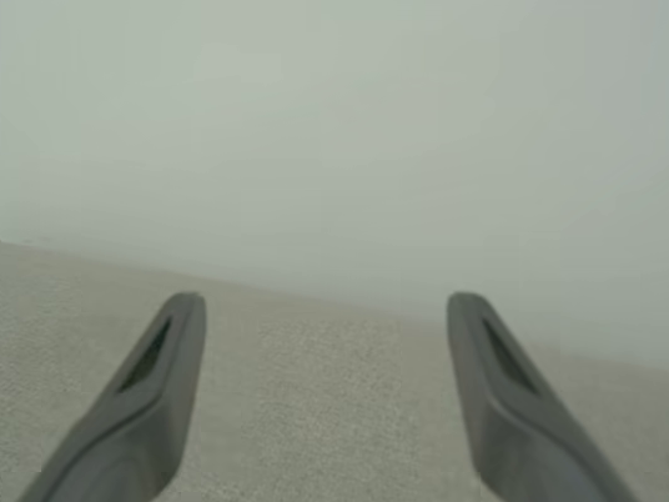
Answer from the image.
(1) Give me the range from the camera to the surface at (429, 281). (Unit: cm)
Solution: 61.6 cm
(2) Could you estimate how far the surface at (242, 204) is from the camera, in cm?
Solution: 66.2 cm
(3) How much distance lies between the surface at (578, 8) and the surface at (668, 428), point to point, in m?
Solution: 0.323 m
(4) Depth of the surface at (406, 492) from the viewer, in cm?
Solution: 29.0 cm
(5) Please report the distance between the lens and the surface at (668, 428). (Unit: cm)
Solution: 34.2 cm
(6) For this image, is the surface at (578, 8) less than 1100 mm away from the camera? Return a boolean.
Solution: true
